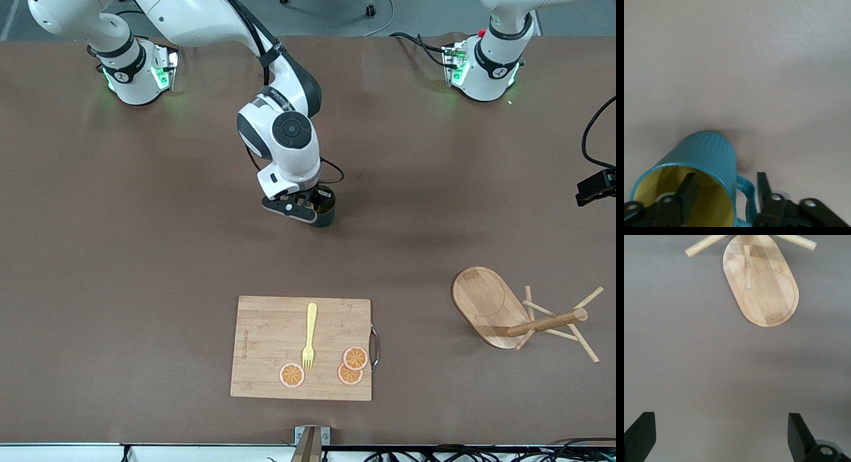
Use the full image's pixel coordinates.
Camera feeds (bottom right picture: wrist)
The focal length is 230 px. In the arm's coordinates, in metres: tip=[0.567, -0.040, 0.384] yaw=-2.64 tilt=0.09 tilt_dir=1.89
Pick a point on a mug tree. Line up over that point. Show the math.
Mug tree: pixel (762, 285)
Spot straight below the gripper: (734, 337)
Gap right in the image ≈ 0.068 m
Gap up in the image ≈ 0.120 m
Image right, in the arm's axes = (cos(yaw), sin(yaw)) = (cos(-2.64), sin(-2.64)) = (-0.877, -0.481)
Image up, in the arm's axes = (-sin(yaw), cos(yaw)) = (0.481, -0.877)
Move = gap right × image right + gap up × image up = 0.068 × (-0.877, -0.481) + 0.120 × (0.481, -0.877) = (-0.002, -0.138) m
New position = tip + move = (0.567, -0.040) + (-0.002, -0.138) = (0.565, -0.178) m
Distance to move = √((-0.002)² + (-0.138)²) = 0.138 m
Lined up already (within 0.02 m)? 0.138 ≥ 0.02, so no
